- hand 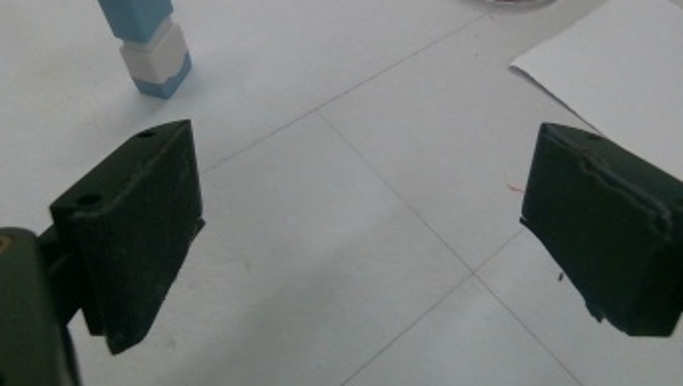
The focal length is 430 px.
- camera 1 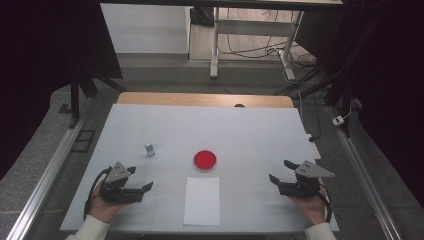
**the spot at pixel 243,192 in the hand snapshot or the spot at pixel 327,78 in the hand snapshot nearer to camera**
The spot at pixel 243,192 in the hand snapshot.

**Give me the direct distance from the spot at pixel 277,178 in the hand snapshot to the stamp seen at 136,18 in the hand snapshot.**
7.5 cm.

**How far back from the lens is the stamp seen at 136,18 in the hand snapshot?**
14.8 cm.

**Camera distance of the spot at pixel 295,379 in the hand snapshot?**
13.0 cm.

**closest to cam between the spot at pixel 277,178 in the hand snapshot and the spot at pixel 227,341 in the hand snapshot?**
The spot at pixel 227,341 in the hand snapshot.

